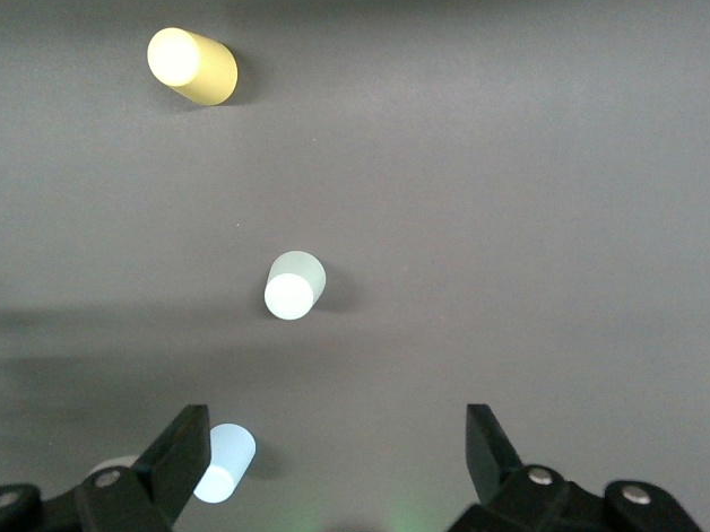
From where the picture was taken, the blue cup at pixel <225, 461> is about 23 in away.
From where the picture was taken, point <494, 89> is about 21 in away.
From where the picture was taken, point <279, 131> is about 22 in away.
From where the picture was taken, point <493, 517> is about 3 in away.
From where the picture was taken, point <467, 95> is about 21 in away.
